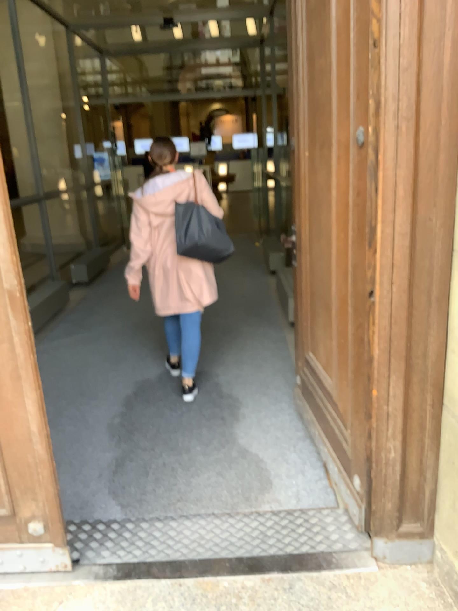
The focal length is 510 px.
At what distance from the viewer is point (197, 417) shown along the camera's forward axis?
3.05 meters

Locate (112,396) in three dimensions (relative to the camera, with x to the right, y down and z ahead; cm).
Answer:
(-78, 61, 338)

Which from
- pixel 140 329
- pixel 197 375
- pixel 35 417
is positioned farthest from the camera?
pixel 140 329

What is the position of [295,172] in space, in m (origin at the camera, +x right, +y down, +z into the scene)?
(0.32, -0.64, 2.50)

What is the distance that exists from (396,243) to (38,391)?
1230 mm

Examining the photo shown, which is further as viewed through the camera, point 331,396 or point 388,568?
point 331,396

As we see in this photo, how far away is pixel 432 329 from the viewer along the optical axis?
1605 mm

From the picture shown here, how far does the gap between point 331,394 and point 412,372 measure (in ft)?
1.93

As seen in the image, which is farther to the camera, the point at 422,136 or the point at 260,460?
the point at 260,460

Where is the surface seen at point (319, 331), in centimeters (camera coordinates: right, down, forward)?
(41, 13, 232)

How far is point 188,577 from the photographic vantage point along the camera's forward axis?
1.83 metres

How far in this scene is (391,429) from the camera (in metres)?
1.71

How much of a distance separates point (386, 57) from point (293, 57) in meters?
1.03

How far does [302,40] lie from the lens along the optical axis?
2.15m

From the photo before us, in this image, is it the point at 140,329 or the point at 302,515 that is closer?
the point at 302,515

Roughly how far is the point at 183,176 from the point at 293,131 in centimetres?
80

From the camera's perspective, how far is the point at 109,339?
445 cm

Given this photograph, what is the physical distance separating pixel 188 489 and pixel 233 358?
1571mm

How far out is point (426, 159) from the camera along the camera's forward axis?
4.82 ft

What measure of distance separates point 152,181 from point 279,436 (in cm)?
164

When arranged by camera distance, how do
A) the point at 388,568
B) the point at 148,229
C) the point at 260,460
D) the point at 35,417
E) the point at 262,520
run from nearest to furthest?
the point at 35,417
the point at 388,568
the point at 262,520
the point at 260,460
the point at 148,229

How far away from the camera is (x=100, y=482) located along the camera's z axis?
248 centimetres

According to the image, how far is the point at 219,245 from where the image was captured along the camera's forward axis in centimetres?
288
